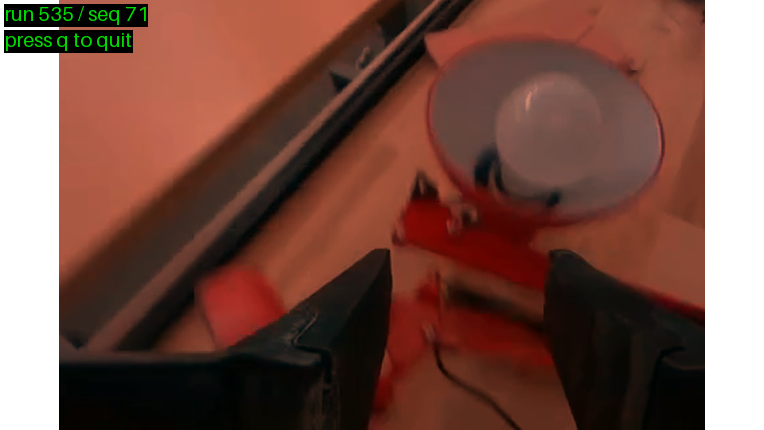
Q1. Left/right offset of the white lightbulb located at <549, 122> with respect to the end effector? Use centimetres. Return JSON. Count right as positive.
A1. {"right_cm": 4.9}

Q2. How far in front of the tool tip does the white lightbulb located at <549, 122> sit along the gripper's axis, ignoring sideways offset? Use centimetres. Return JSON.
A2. {"result_cm": 11.8}

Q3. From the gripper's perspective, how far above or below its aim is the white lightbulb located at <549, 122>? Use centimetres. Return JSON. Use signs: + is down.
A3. {"down_cm": -1.7}

